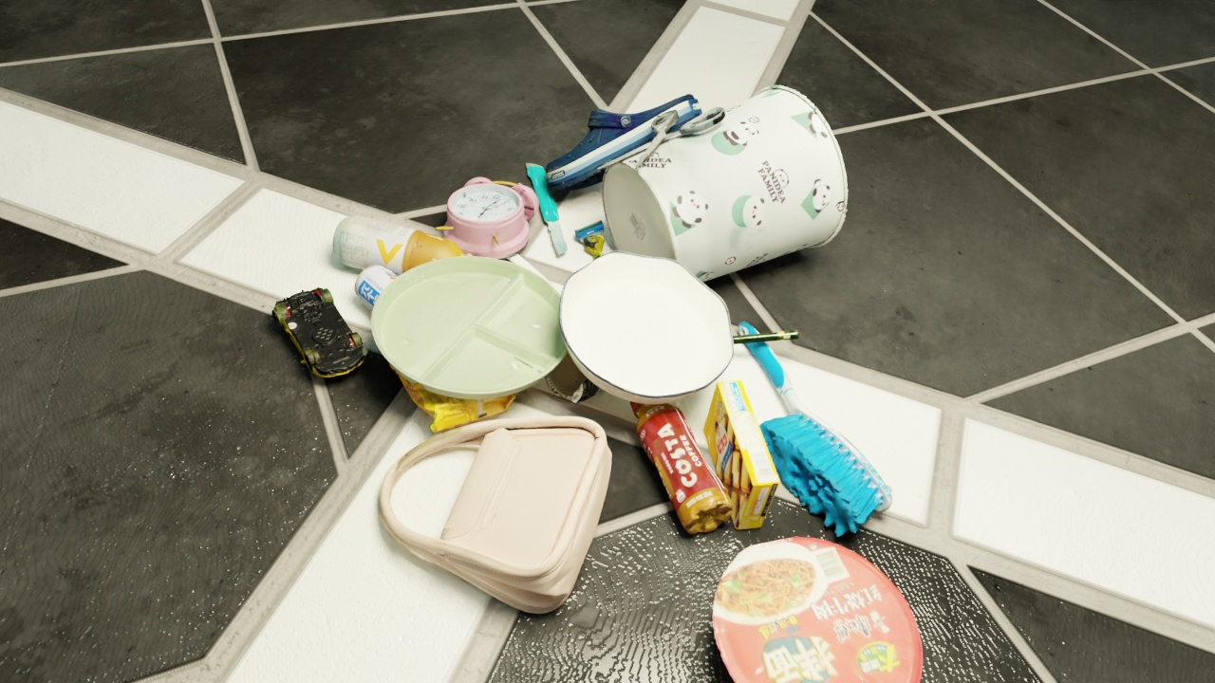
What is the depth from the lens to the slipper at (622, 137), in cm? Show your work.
Edges: (548, 188), (691, 94)
Physical size across the view ~ 24.0 cm
Size in pixels = sqrt((691 - 548)**2 + (188 - 94)**2) = 171 px
Focal length ~ 870 px
Depth = focal length * physical size / size in pixels = 870 * 24.0 / 171 = 122.1 cm
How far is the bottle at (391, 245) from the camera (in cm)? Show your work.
Edges: (333, 238), (464, 254)
Physical size across the view ~ 17.1 cm
Size in pixels = sqrt((464 - 333)**2 + (254 - 238)**2) = 132 px
Depth = focal length * physical size / size in pixels = 870 * 17.1 / 132 = 112.7 cm
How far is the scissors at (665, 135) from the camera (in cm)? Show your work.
Edges: (601, 169), (724, 108)
Physical size across the view ~ 17.1 cm
Size in pixels = sqrt((724 - 601)**2 + (169 - 108)**2) = 137 px
Depth = focal length * physical size / size in pixels = 870 * 17.1 / 137 = 108.6 cm
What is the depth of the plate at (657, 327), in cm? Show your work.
Edges: (560, 327), (731, 327)
Physical size across the view ~ 19.5 cm
Size in pixels = 731 - 560 = 171 px
Depth = focal length * physical size / size in pixels = 870 * 19.5 / 171 = 99.2 cm
